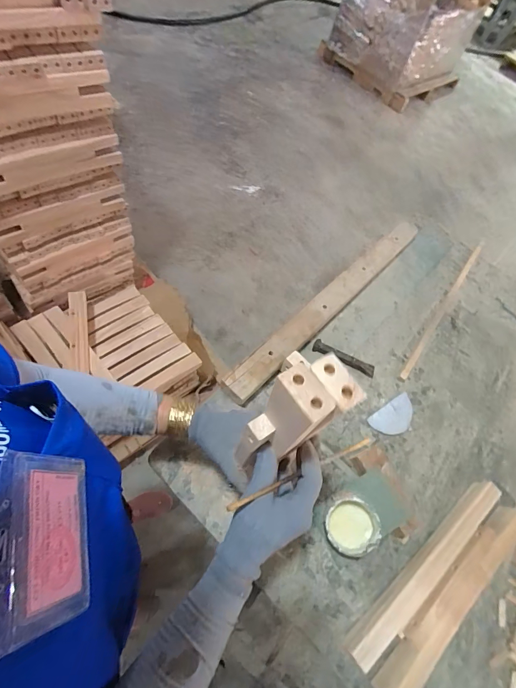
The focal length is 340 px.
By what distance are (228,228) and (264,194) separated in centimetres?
42.4

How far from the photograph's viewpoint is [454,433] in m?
0.715

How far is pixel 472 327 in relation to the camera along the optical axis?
0.873 meters

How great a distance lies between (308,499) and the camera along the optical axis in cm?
34.5

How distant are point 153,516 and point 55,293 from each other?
2.894ft

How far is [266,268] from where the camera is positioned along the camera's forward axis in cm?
191.1

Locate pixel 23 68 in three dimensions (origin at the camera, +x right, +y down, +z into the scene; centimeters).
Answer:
(-51.3, -60.3, 75.2)

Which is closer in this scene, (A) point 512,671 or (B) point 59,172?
(A) point 512,671

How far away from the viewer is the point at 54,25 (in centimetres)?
73.2

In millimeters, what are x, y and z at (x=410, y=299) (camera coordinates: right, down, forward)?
(388, -114, 877)

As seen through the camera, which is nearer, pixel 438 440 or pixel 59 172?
pixel 438 440

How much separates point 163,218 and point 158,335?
3.481 feet

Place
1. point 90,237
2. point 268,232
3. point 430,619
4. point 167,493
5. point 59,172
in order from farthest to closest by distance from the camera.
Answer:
point 268,232 > point 167,493 > point 90,237 > point 59,172 > point 430,619

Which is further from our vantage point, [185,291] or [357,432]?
[185,291]

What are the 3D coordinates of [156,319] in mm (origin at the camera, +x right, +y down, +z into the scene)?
(-366, -87, 1238)

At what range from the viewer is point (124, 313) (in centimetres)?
122.0

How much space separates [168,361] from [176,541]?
644 mm

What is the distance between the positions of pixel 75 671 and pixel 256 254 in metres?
1.873

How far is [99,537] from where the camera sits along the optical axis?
0.274 m

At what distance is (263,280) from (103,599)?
1.686m

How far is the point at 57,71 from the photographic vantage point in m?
0.793

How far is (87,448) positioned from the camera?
0.288 metres

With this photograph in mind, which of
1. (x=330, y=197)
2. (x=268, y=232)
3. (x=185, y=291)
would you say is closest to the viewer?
(x=185, y=291)
